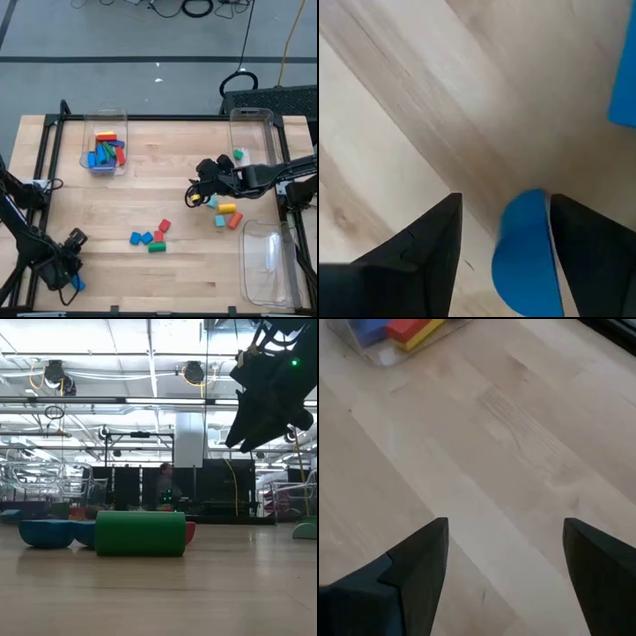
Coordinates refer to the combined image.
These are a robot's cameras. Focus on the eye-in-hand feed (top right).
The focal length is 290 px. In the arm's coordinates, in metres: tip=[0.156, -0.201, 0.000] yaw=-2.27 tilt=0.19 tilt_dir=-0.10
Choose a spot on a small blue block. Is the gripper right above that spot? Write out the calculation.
Small blue block: at (525, 254)
Where the gripper would land: (506, 210)
Gap right in the picture ≈ 0.007 m
Gap up in the picture ≈ -0.010 m
Picture right, in the arm's axes = (cos(yaw), sin(yaw)) = (cos(-2.27), sin(-2.27)) = (-0.644, -0.765)
Picture up, in the arm's axes = (-sin(yaw), cos(yaw)) = (0.765, -0.644)
Move = gap right · picture right + gap up · picture up = 0.007 · (-0.644, -0.765) + (-0.010) · (0.765, -0.644) = (-0.012, 0.001) m
Goal = tip + move = (0.156, -0.201) + (-0.012, 0.001) = (0.144, -0.200) m
Length of the move = √((-0.012)² + 0.001²) = 0.012 m
Lined up (within 0.02 m)? 0.012 < 0.02, so yes
